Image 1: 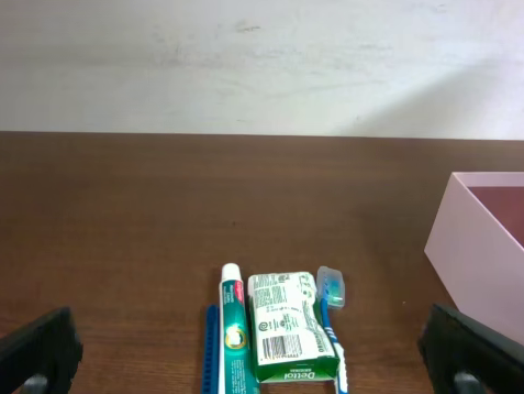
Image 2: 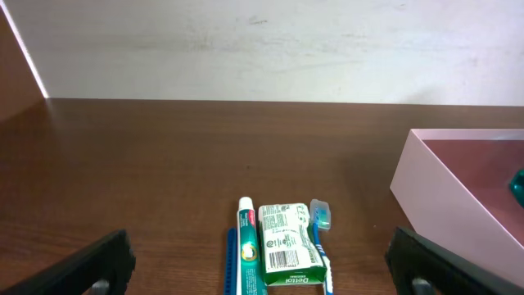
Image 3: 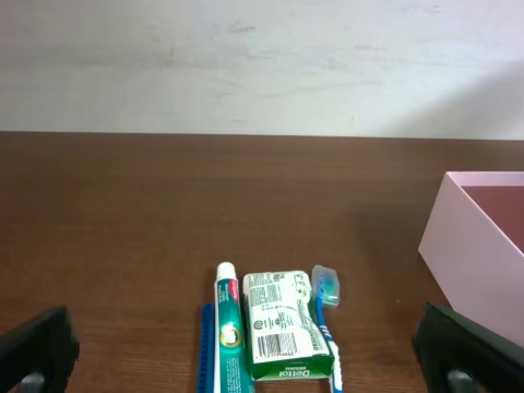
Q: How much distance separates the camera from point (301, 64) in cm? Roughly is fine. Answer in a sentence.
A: From the lens, point (301, 64) is about 56 cm away.
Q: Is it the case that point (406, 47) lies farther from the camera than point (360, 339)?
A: yes
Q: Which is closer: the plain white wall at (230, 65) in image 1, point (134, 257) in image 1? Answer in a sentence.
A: Of the plain white wall at (230, 65) in image 1 and point (134, 257) in image 1, the shallower in depth is point (134, 257) in image 1.
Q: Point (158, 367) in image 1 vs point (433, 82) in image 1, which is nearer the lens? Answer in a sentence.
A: Between point (158, 367) in image 1 and point (433, 82) in image 1, the one that comes first in depth is point (158, 367) in image 1.
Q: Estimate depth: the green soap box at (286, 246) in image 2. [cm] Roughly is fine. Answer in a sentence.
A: The range from the camera to the green soap box at (286, 246) in image 2 is 25 cm.
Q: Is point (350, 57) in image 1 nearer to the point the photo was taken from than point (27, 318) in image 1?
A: no
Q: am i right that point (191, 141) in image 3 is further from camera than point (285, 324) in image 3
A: yes
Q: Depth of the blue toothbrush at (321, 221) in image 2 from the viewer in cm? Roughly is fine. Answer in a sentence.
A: From the lens, the blue toothbrush at (321, 221) in image 2 is about 30 cm away.
